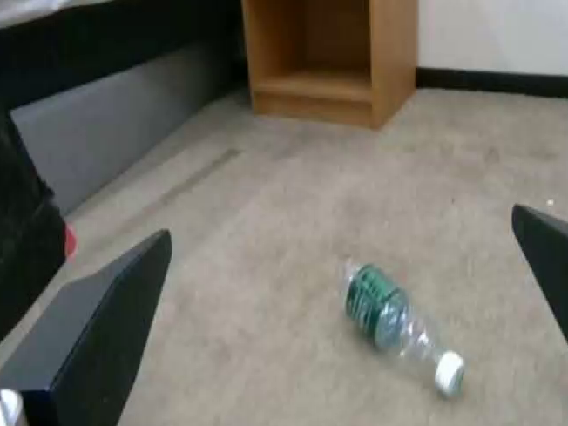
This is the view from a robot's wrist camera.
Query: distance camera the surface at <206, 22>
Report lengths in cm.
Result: About 121 centimetres
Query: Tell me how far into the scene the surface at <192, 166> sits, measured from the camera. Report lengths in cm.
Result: About 104 centimetres
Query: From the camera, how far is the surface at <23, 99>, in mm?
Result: About 816 millimetres
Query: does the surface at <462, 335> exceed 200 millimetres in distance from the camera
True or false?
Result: True
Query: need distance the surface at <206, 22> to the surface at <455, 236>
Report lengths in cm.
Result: About 84 centimetres
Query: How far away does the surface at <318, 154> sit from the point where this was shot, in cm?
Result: About 100 centimetres
